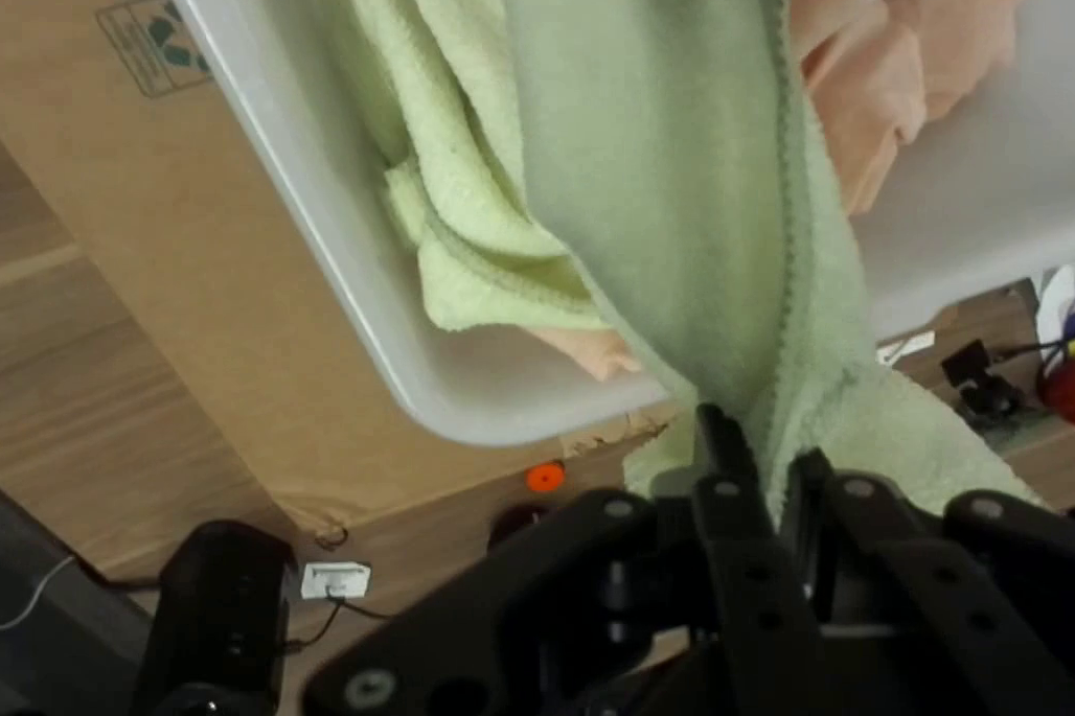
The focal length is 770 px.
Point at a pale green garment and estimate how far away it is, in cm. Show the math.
Pixel: (679, 179)
Edge pixels: (604, 313), (838, 199)
Size in the image = sqrt((838 - 604)**2 + (313 - 199)**2) = 260 px
Actual size ~ 5.7 cm
Depth = focal length * actual size / size in the image = 770 * 5.7 / 260 = 16.9 cm
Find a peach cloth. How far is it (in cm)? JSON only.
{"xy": [902, 32], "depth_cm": 24.8}
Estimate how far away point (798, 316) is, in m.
0.16
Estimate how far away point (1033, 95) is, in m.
0.28
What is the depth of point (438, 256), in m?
0.22
